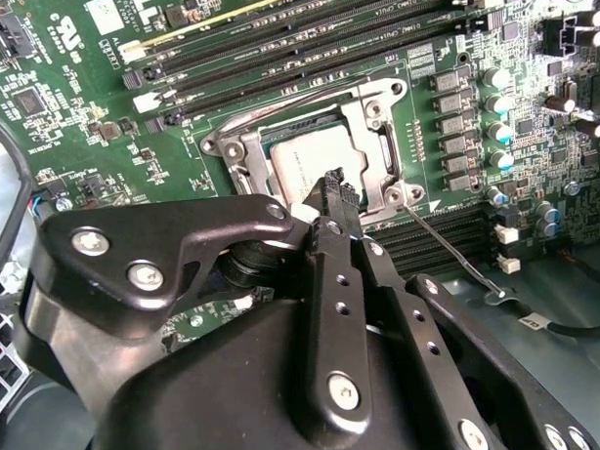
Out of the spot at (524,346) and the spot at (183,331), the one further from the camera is the spot at (183,331).
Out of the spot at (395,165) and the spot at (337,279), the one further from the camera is the spot at (395,165).
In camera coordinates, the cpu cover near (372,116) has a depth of 18 cm.
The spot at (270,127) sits 19 cm from the camera.
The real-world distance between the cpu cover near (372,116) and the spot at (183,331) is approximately 18 cm.
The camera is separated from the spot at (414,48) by 17 cm.
